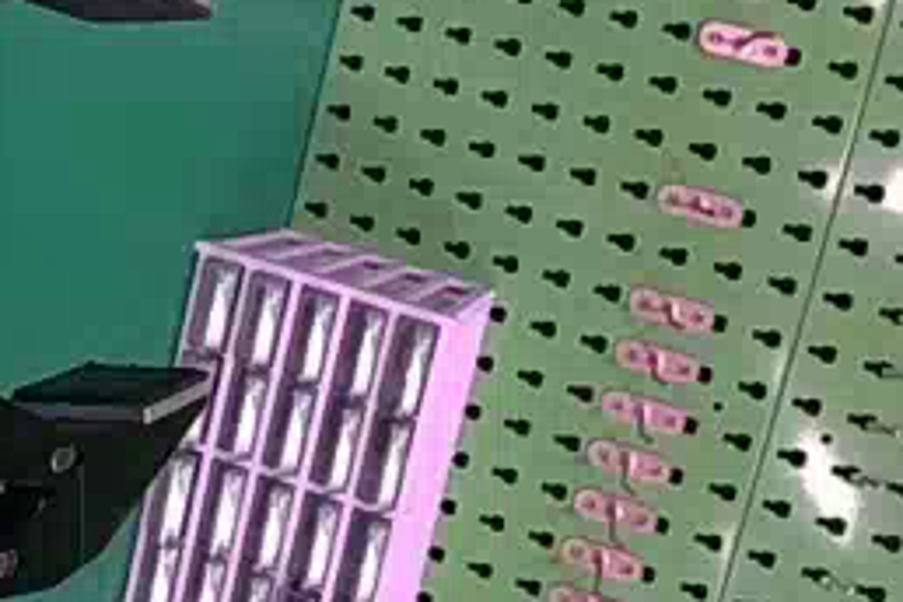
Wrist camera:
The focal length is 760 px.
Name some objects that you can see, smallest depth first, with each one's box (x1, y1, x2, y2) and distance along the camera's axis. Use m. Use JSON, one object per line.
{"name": "pink pegboard hook", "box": [696, 21, 798, 70], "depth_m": 0.679}
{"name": "pink pegboard hook", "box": [658, 186, 746, 228], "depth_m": 0.694}
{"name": "pink pegboard hook", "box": [602, 392, 696, 438], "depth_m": 0.701}
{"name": "pink pegboard hook", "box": [616, 340, 707, 385], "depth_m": 0.703}
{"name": "pink pegboard hook", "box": [630, 287, 718, 332], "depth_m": 0.703}
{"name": "pink pegboard hook", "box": [588, 441, 682, 486], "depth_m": 0.709}
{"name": "pink pegboard hook", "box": [574, 490, 662, 536], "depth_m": 0.713}
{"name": "pink pegboard hook", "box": [560, 539, 644, 584], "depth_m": 0.714}

